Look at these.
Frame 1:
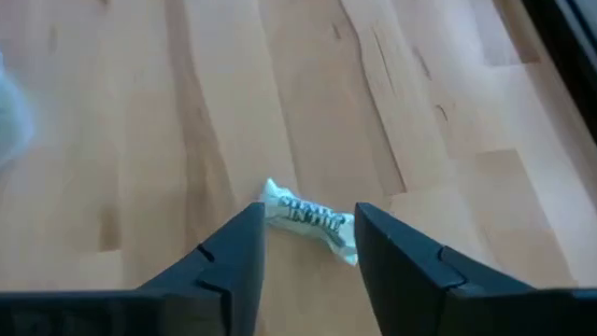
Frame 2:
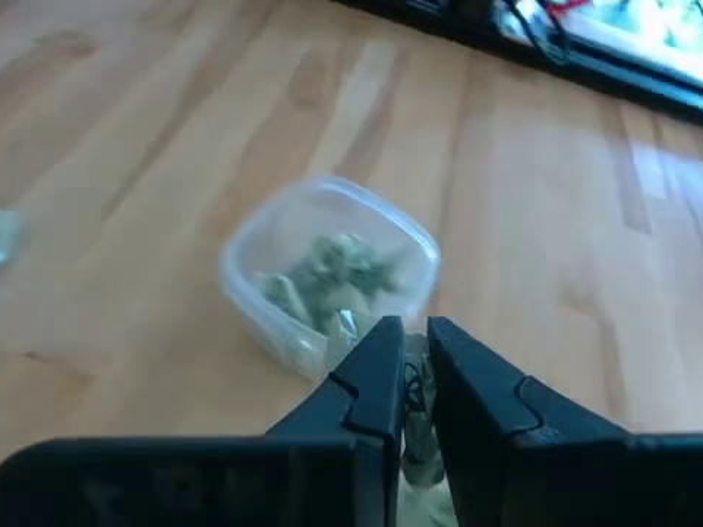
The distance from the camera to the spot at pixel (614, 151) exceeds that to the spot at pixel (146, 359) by 19 cm.
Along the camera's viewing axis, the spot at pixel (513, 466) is 6 cm out.
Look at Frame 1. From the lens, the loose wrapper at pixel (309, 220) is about 17 cm away.
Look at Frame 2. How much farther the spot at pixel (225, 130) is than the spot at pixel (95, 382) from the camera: 12 cm.
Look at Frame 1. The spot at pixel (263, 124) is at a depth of 19 cm.
